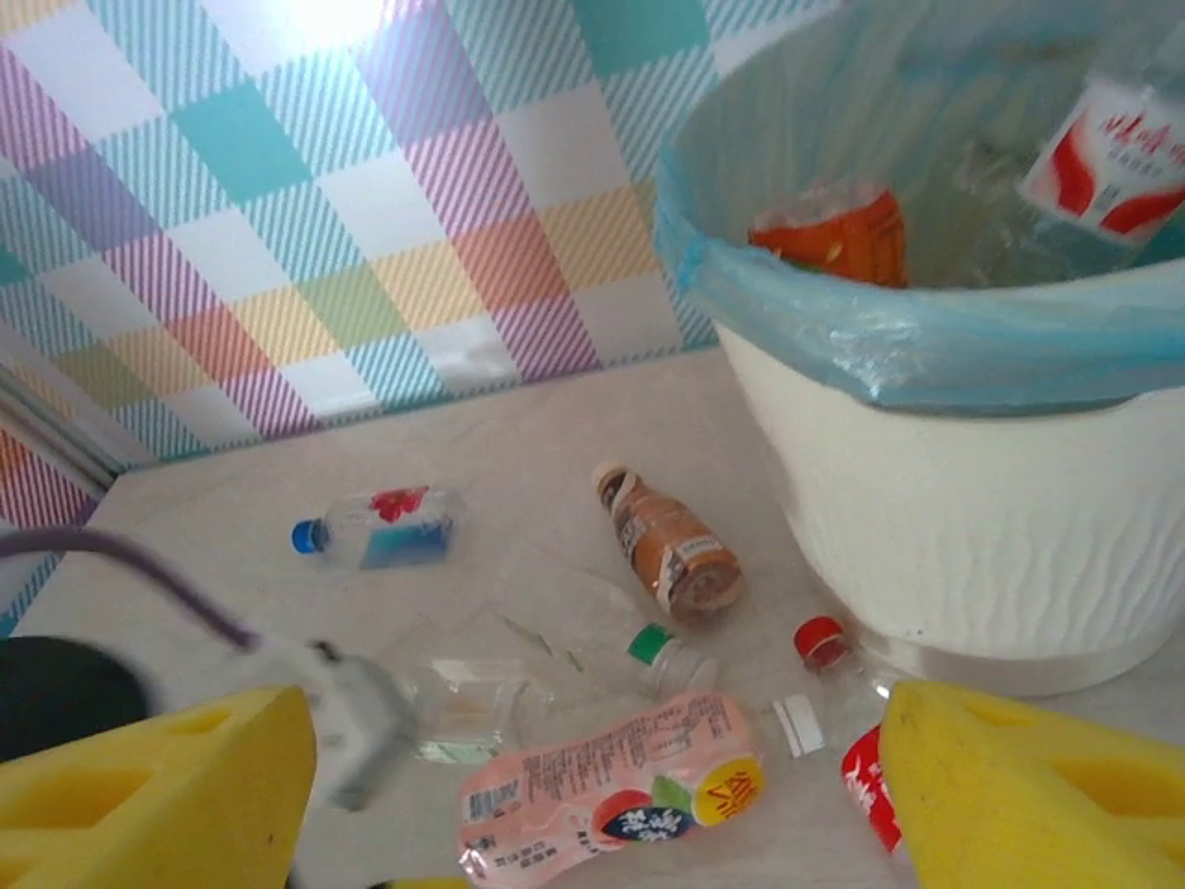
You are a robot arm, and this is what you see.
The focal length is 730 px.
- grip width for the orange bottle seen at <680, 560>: 5.5 cm.
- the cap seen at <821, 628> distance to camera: 43.1 cm.
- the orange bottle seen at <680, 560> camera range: 46.3 cm.
